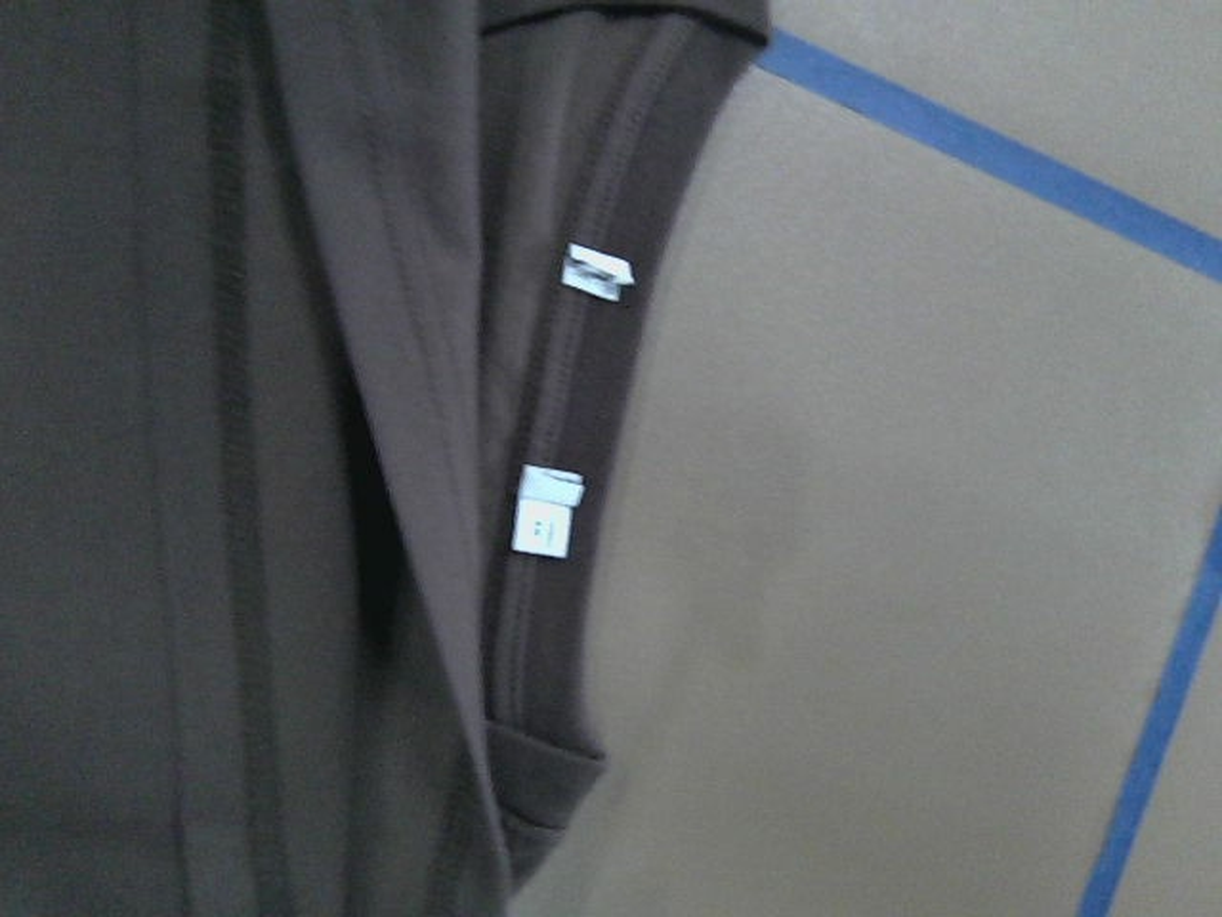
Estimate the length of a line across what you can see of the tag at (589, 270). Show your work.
Real size ≈ 1.6 cm
Edges: (563, 262), (630, 284)
Size in pixels = √((630 - 563)² + (284 - 262)²) = 71 px
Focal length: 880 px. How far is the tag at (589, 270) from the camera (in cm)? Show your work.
Distance from the camera = focal length × real size / size in pixels = 880 × 1.6 / 71 = 19.8 cm
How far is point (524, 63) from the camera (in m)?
0.188
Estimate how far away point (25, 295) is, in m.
0.173
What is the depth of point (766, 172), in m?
0.204
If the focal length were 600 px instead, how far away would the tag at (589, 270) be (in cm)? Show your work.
Distance from the camera = focal length × real size / size in pixels = 600 × 1.6 / 71 = 13.5 cm
